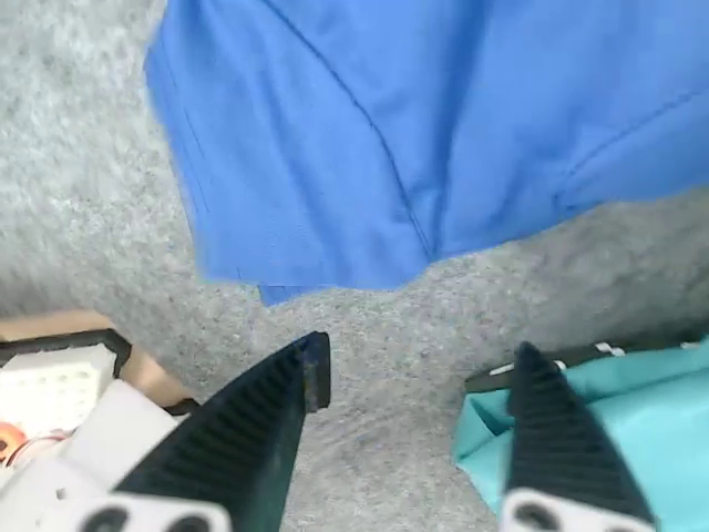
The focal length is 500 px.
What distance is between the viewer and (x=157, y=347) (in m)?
0.24

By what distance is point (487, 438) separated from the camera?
21.9 cm

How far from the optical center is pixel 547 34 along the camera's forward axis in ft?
0.55

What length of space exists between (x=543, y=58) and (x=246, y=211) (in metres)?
0.12

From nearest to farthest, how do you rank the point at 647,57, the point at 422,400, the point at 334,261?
the point at 647,57 → the point at 334,261 → the point at 422,400

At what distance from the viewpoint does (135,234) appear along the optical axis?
0.21 meters

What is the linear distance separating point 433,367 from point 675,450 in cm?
10.2

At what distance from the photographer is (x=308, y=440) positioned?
0.26m

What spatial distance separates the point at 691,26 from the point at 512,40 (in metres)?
0.06

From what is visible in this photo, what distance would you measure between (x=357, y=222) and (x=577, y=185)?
0.09 m

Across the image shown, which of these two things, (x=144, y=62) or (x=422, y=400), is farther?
(x=422, y=400)

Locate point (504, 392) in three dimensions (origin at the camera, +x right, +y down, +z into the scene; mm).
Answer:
(62, 56, 222)

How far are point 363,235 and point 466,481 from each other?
0.510 feet

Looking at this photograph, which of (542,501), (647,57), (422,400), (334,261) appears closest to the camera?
(542,501)

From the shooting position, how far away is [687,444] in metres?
0.20

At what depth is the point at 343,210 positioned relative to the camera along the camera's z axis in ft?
0.66

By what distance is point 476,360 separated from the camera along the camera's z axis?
0.23 m

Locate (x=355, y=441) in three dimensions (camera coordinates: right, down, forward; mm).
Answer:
(-5, 92, 262)

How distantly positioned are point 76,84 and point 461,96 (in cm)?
14.1

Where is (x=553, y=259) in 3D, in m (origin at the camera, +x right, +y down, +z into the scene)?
(0.078, -0.003, 0.207)

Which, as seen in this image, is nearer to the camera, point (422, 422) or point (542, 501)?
point (542, 501)

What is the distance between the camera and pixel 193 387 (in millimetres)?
248
